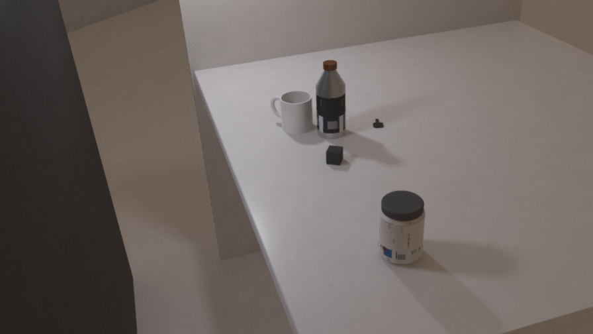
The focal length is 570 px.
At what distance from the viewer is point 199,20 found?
1597 mm

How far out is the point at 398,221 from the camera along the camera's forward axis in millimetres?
868

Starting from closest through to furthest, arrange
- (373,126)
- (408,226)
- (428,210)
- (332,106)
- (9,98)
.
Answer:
(9,98) < (408,226) < (428,210) < (332,106) < (373,126)

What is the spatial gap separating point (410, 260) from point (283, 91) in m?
0.733

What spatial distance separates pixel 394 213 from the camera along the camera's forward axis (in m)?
0.862

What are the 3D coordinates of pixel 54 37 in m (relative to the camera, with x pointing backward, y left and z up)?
(-1.294, 0.548, 0.293)

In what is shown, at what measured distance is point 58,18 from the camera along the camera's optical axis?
4.678 ft

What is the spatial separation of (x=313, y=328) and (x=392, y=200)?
0.231m

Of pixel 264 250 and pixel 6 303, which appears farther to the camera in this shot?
pixel 264 250

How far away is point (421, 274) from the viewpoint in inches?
35.04

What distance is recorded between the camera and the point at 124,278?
5.601ft

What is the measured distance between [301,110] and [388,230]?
0.468 meters

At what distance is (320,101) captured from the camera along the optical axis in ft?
4.053

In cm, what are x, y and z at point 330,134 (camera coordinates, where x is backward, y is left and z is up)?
(-126.8, -7.6, 7.1)

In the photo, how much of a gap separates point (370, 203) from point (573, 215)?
0.352 meters

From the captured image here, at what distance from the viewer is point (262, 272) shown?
1974mm

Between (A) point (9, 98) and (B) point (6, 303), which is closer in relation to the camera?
(B) point (6, 303)
